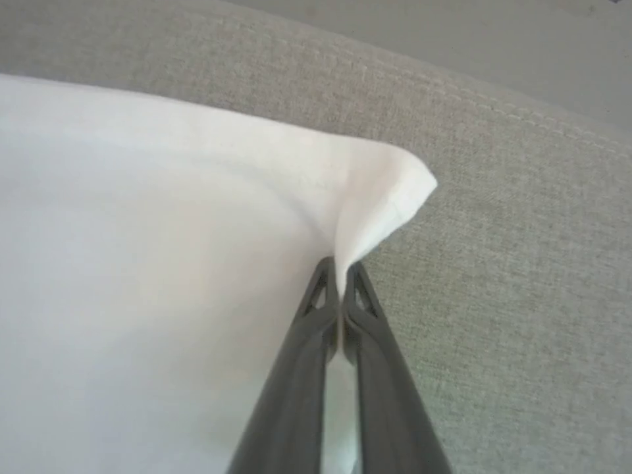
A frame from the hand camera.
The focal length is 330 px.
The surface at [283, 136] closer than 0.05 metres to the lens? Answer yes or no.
No.
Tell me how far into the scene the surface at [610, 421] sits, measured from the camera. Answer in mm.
104 millimetres.
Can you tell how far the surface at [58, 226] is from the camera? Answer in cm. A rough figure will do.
11 centimetres.
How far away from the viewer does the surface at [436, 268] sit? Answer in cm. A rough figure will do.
11 centimetres.
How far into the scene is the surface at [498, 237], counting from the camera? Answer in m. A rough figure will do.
0.11 metres.
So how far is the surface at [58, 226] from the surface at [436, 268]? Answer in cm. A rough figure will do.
13 centimetres.
